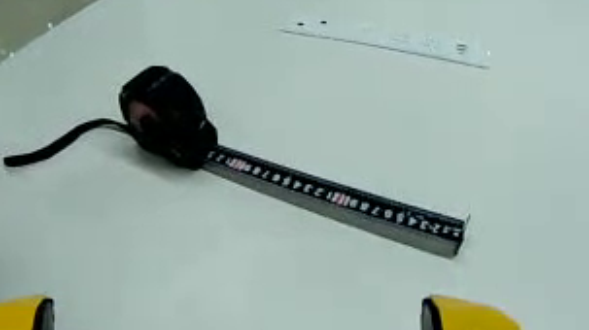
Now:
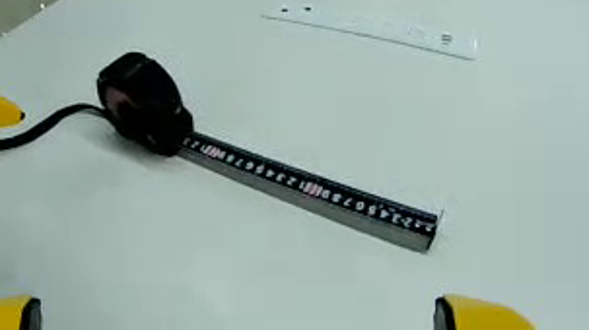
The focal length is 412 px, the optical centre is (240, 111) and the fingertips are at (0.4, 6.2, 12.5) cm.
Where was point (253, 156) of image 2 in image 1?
[280, 168]
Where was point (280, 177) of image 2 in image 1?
[308, 188]
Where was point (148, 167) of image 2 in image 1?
[172, 180]
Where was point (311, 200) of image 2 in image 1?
[339, 210]
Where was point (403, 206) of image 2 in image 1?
[431, 213]
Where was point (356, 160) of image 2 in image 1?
[379, 167]
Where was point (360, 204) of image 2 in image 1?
[388, 212]
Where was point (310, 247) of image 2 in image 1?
[334, 255]
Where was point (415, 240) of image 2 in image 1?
[443, 246]
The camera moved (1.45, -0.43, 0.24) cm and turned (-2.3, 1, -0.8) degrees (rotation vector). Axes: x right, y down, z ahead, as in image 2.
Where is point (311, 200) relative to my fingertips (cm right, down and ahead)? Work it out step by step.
In image 1: (339, 210)
Lens distortion: too large to triangulate
Depth by eye ≈ 31.1 cm
Right of the camera ≈ 5.5 cm
Down from the camera ≈ 7.0 cm
From the fingertips = (right, down, depth) − fingertips = (5.5, 7.0, 31.1) − (0.4, 6.2, 12.5) = (5.1, 0.8, 18.6) cm
Between the fingers? no
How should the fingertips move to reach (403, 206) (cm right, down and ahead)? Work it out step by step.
In image 1: (431, 213)
Lens distortion: too large to triangulate
Depth by eye ≈ 28.8 cm
Right of the camera ≈ 12.3 cm
Down from the camera ≈ 7.2 cm
From the fingertips = (right, down, depth) − fingertips = (12.3, 7.2, 28.8) − (0.4, 6.2, 12.5) = (11.9, 1.0, 16.3) cm
Between the fingers? no
